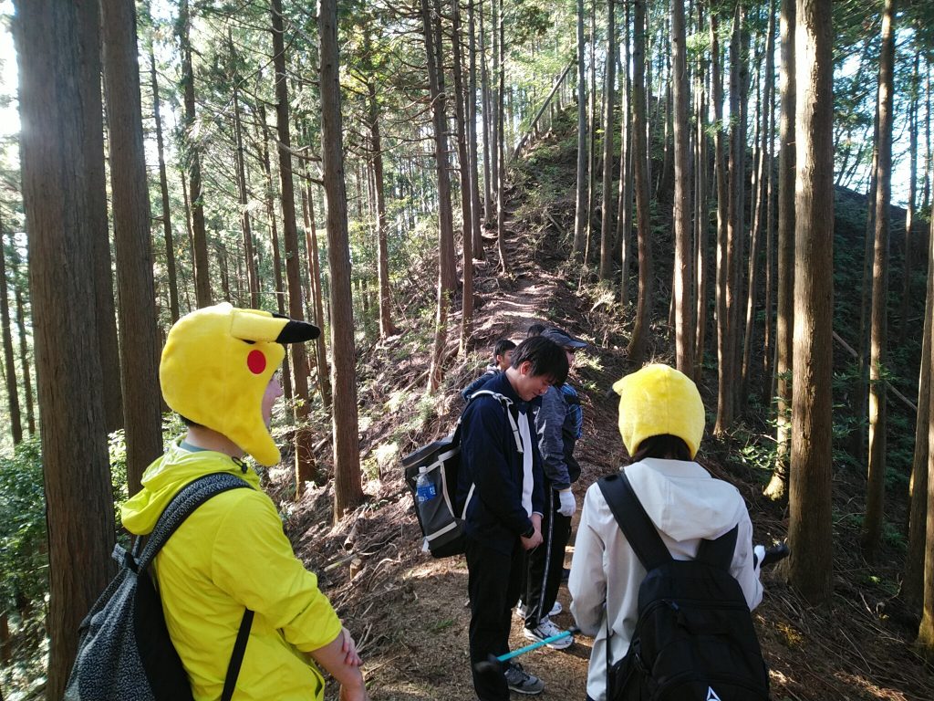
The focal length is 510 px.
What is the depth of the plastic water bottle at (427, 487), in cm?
302.0
